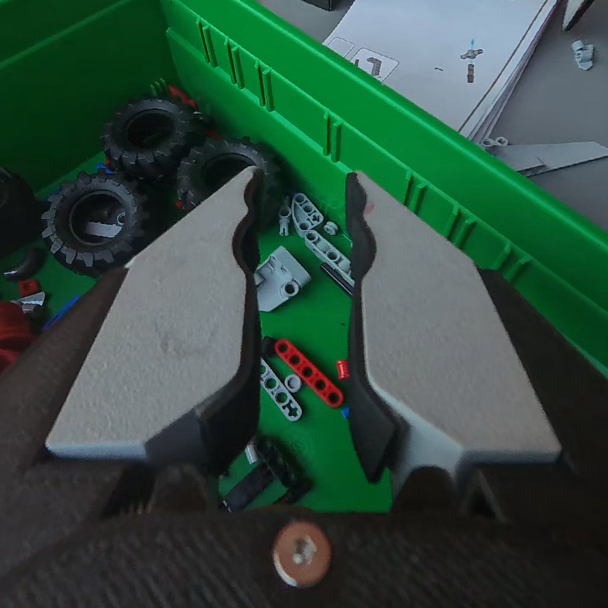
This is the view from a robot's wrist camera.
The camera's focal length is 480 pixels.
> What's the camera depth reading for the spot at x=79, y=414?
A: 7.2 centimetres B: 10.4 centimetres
A
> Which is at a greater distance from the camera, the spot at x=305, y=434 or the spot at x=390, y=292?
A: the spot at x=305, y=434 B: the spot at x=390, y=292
A
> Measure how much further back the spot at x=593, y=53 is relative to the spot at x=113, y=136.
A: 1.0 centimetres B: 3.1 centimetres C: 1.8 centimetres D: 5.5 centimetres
D
